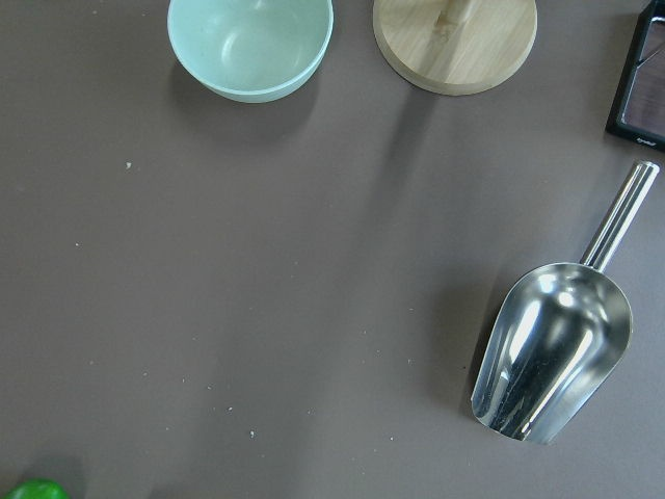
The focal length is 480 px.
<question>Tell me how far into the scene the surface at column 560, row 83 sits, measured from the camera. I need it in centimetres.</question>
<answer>about 43.9 cm</answer>
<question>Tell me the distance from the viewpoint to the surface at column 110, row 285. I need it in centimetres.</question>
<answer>about 41.3 cm</answer>
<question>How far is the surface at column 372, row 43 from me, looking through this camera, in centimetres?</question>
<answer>about 44.7 cm</answer>
